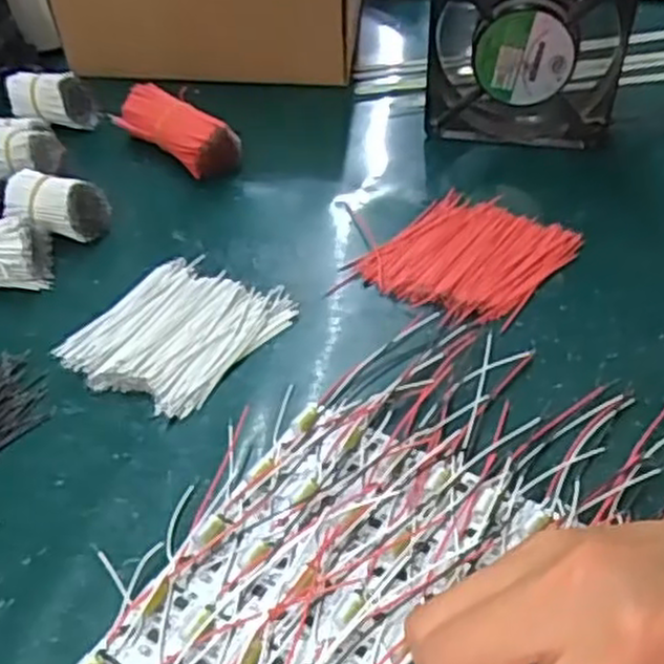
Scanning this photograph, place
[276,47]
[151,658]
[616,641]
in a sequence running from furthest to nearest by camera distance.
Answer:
[276,47], [151,658], [616,641]

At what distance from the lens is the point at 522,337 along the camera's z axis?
40.1 centimetres

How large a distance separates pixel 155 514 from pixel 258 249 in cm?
18.2

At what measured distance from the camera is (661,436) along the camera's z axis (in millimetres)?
344

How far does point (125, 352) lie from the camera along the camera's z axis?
0.389 metres

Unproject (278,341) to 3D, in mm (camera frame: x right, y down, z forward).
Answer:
(-27, 6, 406)

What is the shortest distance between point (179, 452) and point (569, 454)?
0.568ft

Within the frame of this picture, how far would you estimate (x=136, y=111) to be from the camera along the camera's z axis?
1.761 feet

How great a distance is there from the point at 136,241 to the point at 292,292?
106 millimetres

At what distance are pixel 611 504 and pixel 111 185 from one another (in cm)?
35.7

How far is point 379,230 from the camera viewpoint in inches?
18.55

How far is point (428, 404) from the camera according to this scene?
0.365 metres

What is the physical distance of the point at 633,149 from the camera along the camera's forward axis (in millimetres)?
526

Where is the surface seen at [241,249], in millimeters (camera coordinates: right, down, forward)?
(-51, -46, 457)

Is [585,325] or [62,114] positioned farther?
[62,114]

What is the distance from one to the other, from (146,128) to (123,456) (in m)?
0.263

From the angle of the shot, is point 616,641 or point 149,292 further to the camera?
point 149,292

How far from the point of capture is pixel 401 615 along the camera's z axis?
28.5cm

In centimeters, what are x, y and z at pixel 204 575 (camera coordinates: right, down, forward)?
(-5.0, 9.6, 30.6)

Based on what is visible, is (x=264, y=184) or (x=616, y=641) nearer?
(x=616, y=641)

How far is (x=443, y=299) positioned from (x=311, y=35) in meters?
0.274

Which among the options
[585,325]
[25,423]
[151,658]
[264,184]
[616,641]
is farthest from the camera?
[264,184]

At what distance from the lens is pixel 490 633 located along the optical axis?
215 mm
